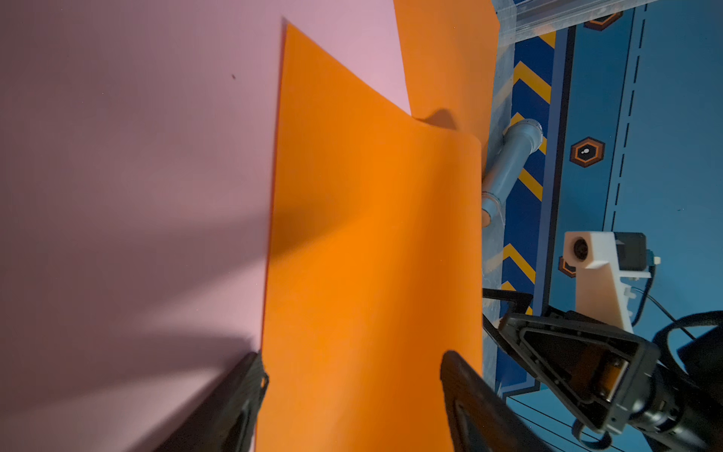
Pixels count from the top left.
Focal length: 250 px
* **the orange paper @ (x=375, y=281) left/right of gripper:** right
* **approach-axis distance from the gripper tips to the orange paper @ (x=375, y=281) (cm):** 5.3
